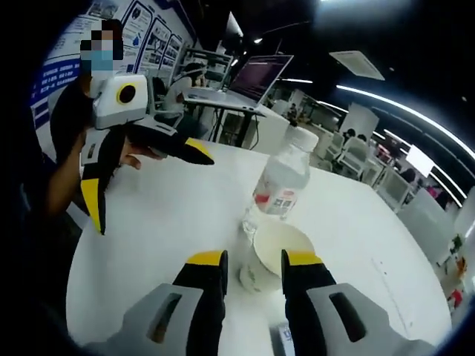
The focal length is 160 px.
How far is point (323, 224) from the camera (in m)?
0.332
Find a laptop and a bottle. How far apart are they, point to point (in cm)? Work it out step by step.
Laptop: pixel (260, 73), depth ≈ 50.7 cm
Bottle: pixel (284, 178), depth ≈ 17.9 cm
Difference across the image ≈ 40.7 cm
Depth difference = 50.7 - 17.9 = 32.8 cm
Total distance = √(difference across the image² + depth difference²) = √(40.7² + 32.8²) = 52.3 cm
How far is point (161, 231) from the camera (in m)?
0.188
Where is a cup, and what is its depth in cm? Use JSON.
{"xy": [261, 271], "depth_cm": 12.6}
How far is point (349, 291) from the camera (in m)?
0.051
